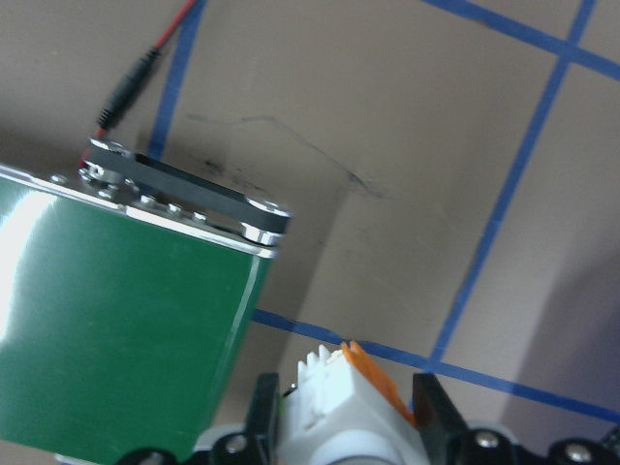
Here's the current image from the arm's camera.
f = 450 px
Question: the depth at the surface at x=282, y=351 (inches)? Roughly is fine.
Answer: ~13 inches

Question: I'd like the distance from the camera to the surface at x=333, y=263. Measure in inches. Roughly is fine.
Answer: ~12 inches

Question: how far away is the surface at x=62, y=379 from the surface at x=551, y=274
Measure in inches. Roughly is fine.
Answer: ~13 inches

